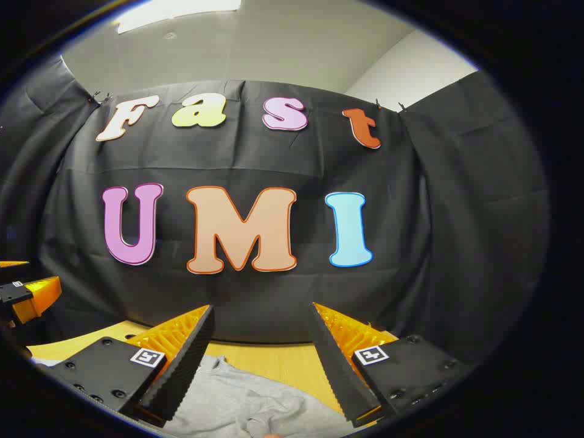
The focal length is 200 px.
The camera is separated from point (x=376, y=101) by 1.013 metres.
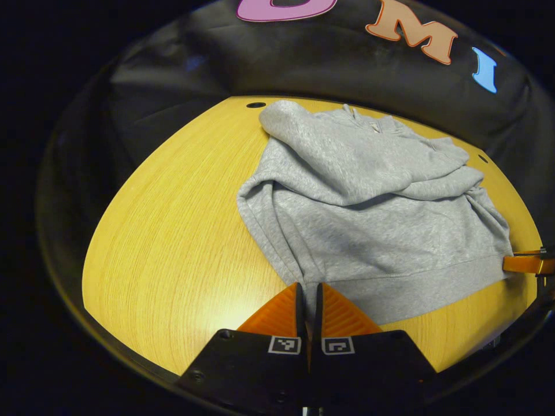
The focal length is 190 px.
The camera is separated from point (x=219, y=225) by 0.186 metres.
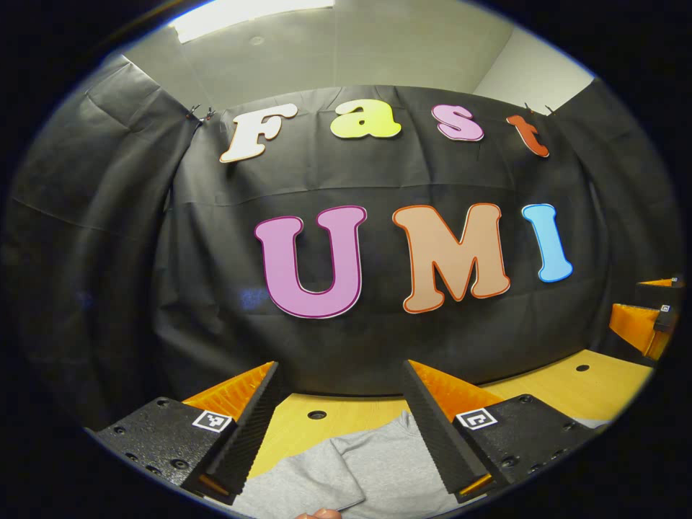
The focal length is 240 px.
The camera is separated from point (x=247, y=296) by 0.605 metres.
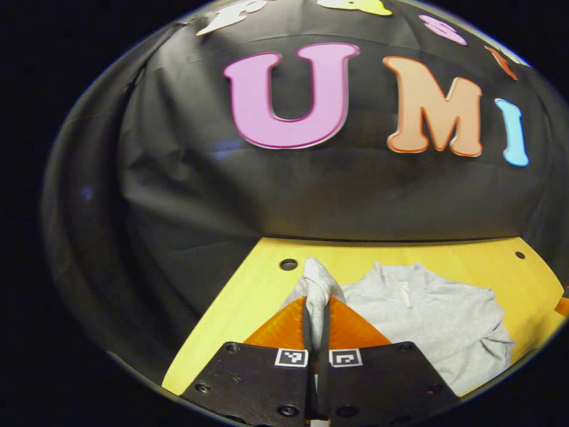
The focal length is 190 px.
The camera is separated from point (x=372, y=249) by 0.499 metres.
